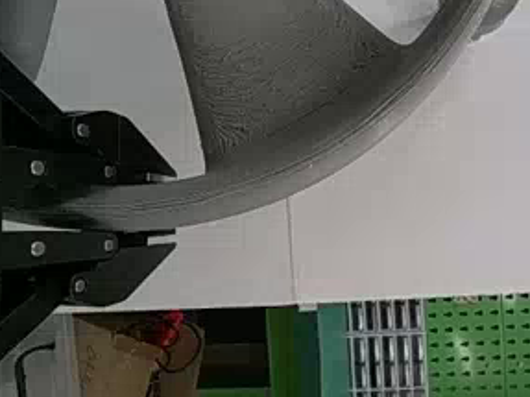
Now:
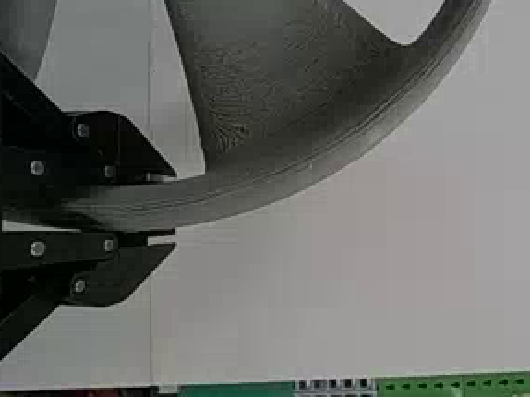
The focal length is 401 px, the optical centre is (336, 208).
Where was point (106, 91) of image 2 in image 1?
hidden
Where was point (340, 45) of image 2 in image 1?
moved
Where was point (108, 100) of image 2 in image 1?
hidden
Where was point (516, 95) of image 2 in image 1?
out of view
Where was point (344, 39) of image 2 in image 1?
moved
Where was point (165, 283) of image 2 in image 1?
[303, 212]
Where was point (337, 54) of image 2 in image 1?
moved
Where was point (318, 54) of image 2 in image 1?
moved
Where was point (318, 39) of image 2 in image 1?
moved
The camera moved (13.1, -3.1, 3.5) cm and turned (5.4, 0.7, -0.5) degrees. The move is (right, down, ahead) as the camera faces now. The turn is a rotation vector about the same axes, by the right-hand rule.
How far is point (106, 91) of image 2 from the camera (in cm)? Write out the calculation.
Match in image 1: hidden, so can't triangulate
Depth ≈ 42.0 cm
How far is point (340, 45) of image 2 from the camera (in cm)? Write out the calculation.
Match in image 1: it moved, so can't triangulate
Depth ≈ 14.4 cm
